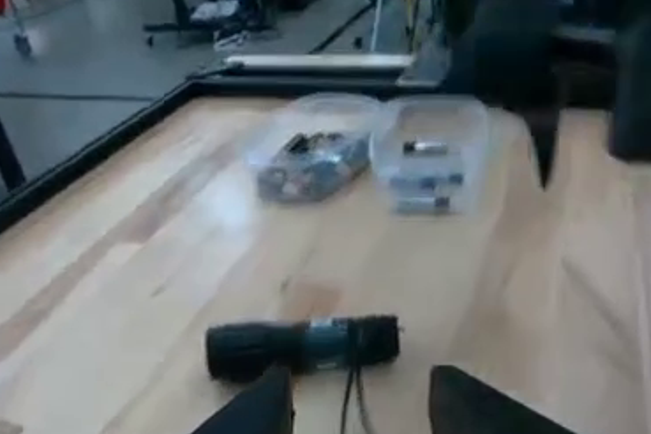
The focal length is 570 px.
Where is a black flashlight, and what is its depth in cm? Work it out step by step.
Location: (343, 343)
Edges: (207, 354), (398, 344)
Apparent span = √((398 - 207)² + (354 - 344)²) = 191 px
Real span ≈ 10.9 cm
Depth = focal length · real span / apparent span = 570 · 10.9 / 191 = 32.5 cm
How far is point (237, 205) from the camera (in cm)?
51.8
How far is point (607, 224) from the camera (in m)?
0.43
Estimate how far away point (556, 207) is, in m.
0.46
